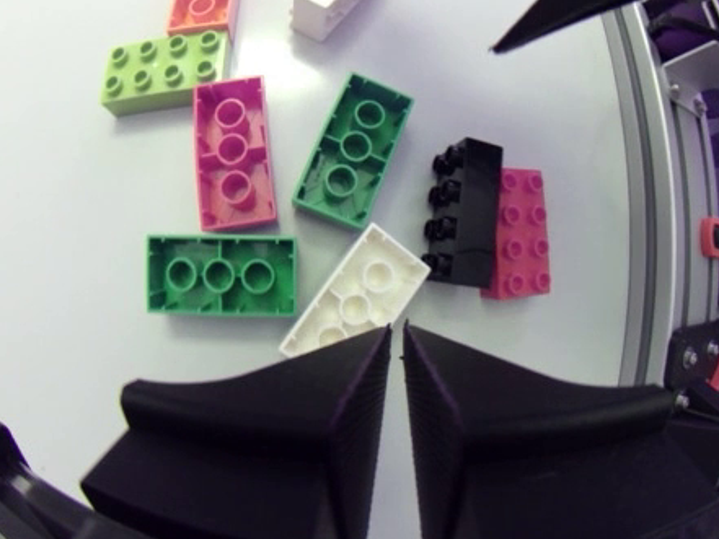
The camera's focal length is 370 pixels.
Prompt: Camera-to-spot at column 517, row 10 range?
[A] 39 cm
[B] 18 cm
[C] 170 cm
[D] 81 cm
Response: [B] 18 cm

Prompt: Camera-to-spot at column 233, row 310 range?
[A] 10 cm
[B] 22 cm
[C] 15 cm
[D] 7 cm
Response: [C] 15 cm

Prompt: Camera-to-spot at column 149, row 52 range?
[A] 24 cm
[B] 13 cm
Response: [B] 13 cm

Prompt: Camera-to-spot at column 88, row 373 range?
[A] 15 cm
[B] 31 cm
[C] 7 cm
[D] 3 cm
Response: [A] 15 cm

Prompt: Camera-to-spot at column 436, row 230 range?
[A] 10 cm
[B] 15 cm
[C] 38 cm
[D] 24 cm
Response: [B] 15 cm

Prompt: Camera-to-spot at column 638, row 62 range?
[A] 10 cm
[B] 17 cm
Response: [B] 17 cm

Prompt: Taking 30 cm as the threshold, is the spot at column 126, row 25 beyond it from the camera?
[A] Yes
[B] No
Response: [B] No

